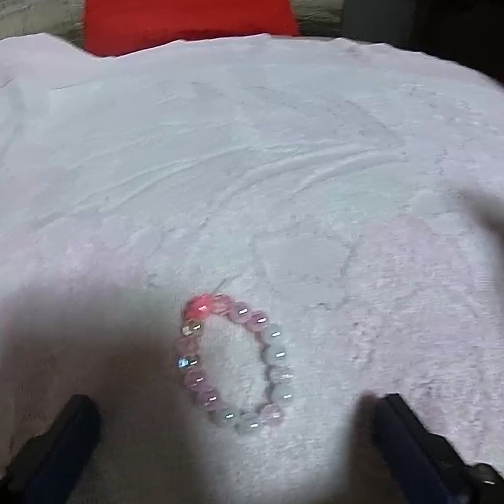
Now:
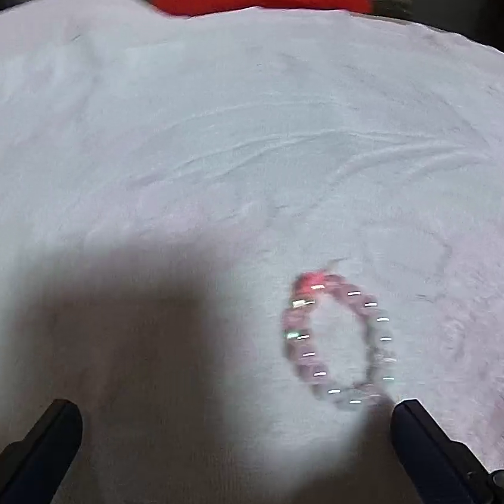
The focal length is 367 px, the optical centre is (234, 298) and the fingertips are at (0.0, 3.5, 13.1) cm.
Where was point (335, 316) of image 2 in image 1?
[225, 336]
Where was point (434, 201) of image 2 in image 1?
[335, 205]
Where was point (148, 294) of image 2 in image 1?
[45, 329]
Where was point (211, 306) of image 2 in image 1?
[101, 337]
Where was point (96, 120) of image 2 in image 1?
[14, 165]
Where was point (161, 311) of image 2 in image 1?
[59, 344]
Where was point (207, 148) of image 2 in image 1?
[107, 182]
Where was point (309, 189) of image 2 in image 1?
[199, 210]
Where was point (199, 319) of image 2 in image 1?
[91, 350]
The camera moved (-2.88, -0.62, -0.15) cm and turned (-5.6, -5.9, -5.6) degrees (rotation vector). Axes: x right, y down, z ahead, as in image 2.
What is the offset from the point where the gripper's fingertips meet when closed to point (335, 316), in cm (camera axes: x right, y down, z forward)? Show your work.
In image 1: (225, 336)
Lens distortion: small
With the camera's turn undone = (225, 336) rotated by (5.6, 5.9, 5.6) degrees = (261, 301)
Disparity in x = 261 - 335 = -74 px
Pixels from centre = 261 - 234 = 27 px
Depth = (focal length × move right - pixels from centre × move ahead) / disparity = (367 × (-2.88) - 27 × (-0.15)) / (-74) = (-1056.96 - (-4.05)) / (-74) = -1052.91 / (-74) = 14.2 cm
Right of the camera ≈ 4.1 cm
Down from the camera ≈ 0.7 cm
From the fingertips = (right, down, depth) - fingertips = (4.1, 0.7, 14.2) - (0.0, 3.5, 13.1) = (4.1, -2.8, 1.1) cm
Is that point where the fingertips would close? no
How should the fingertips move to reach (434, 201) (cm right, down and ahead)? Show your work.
In image 1: (335, 205)
Lens distortion: too large to triangulate
Estimated depth ≈ 16.1 cm
Right of the camera ≈ 10.1 cm
Down from the camera ≈ -4.9 cm
From the fingertips = (right, down, depth) - fingertips = (10.1, -4.9, 16.1) - (0.0, 3.5, 13.1) = (10.1, -8.4, 3.0) cm
Is that point where the fingertips would close? no
